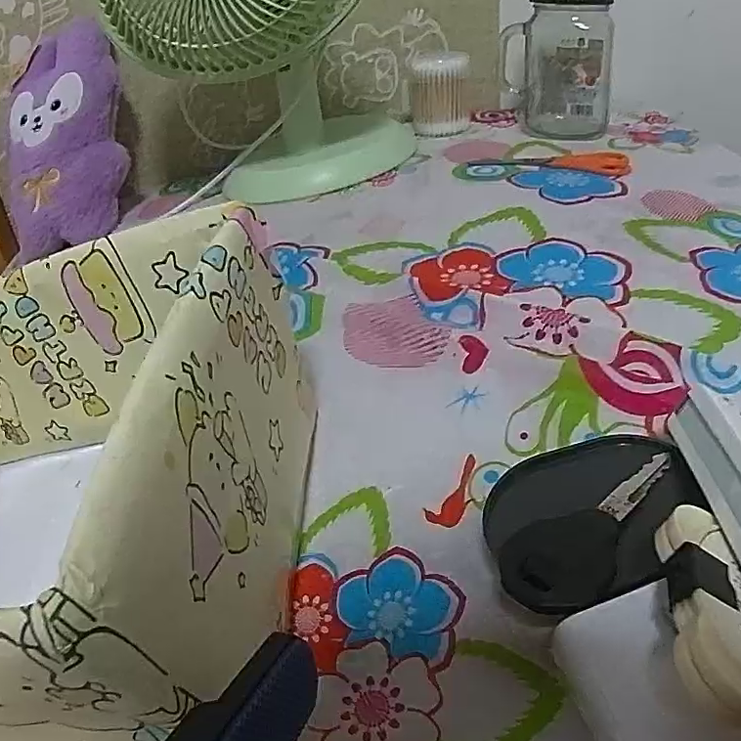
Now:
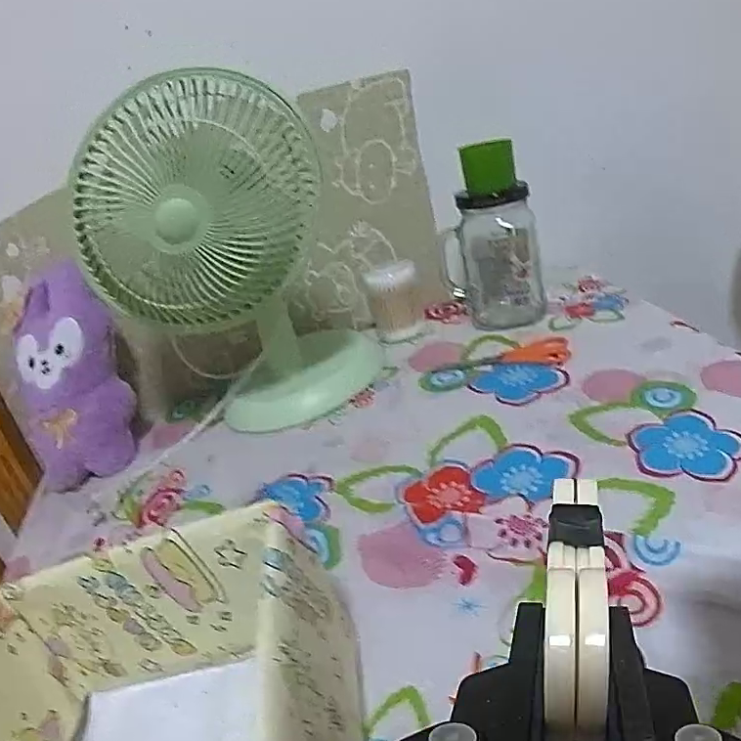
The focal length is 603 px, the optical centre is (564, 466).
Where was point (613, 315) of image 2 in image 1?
[681, 147]
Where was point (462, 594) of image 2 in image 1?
[464, 383]
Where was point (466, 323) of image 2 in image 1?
[515, 128]
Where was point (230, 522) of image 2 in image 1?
[178, 228]
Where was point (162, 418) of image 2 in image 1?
[156, 192]
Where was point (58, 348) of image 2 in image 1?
[54, 104]
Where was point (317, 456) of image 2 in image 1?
[317, 227]
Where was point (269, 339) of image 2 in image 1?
[289, 106]
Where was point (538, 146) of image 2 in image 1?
out of view
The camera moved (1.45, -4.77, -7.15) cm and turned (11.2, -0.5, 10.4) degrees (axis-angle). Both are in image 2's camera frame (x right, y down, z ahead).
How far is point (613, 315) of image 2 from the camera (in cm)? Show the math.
Match in image 1: (681, 147)
Lens distortion: too large to triangulate
Estimated depth ≈ 58.9 cm
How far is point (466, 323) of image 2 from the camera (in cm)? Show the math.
Match in image 1: (515, 128)
Lens distortion: too large to triangulate
Estimated depth ≈ 61.9 cm
